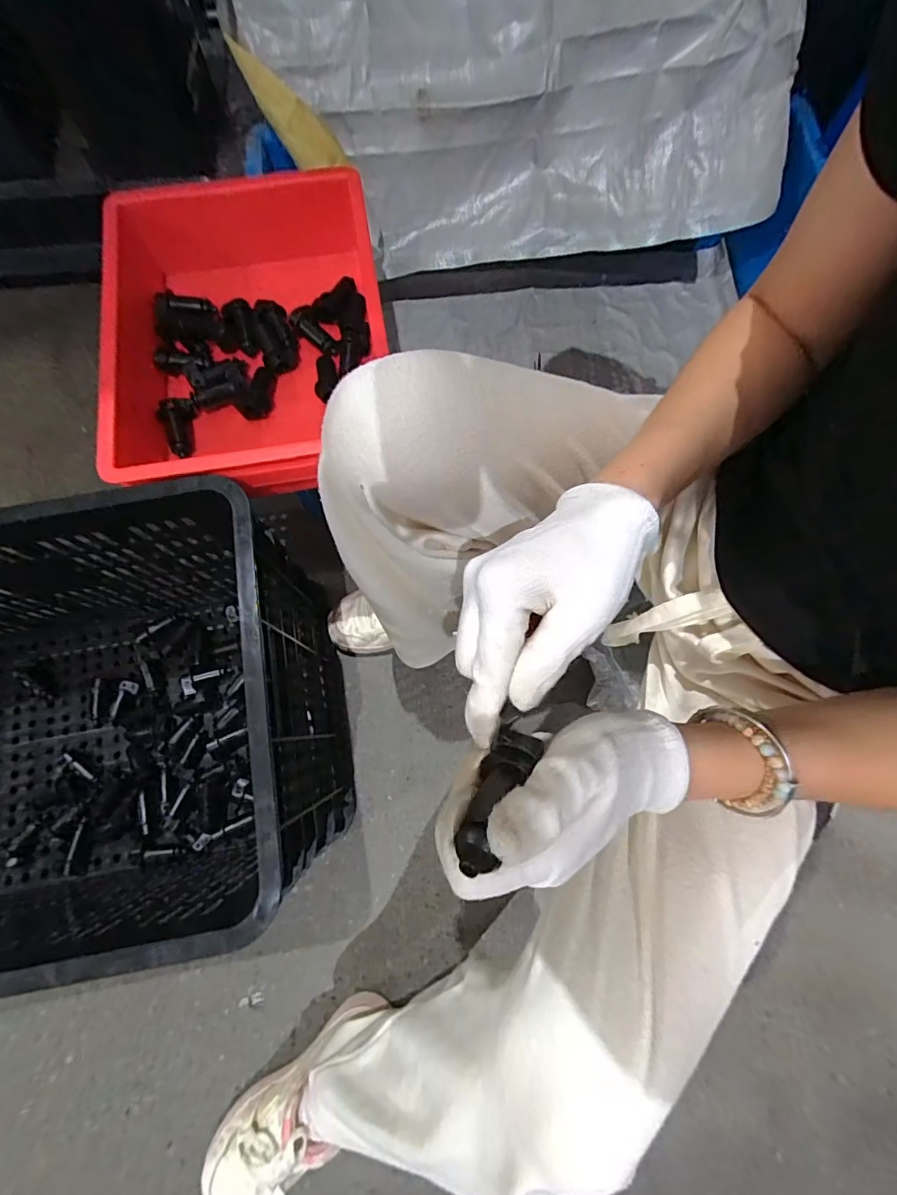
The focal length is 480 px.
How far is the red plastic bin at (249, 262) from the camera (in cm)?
48.9
